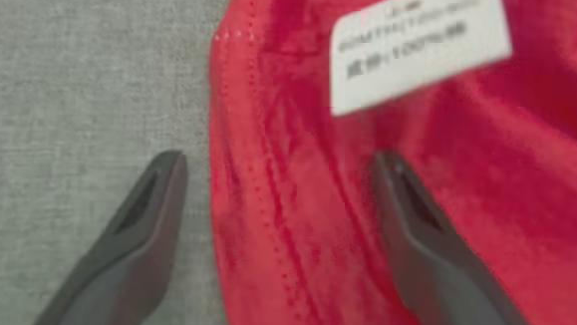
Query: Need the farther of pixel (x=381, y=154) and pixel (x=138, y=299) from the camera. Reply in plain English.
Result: That would be pixel (x=381, y=154).
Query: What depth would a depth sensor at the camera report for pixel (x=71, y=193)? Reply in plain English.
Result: Maybe 106 millimeters.
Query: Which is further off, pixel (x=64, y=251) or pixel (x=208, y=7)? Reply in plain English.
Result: Pixel (x=208, y=7) is more distant.
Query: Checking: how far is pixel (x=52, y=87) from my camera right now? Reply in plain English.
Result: It's roughly 116 millimeters from the lens.
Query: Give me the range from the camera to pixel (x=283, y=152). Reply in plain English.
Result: I'd estimate 104 millimeters.
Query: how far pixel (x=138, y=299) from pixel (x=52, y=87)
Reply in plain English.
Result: It's about 64 millimeters.
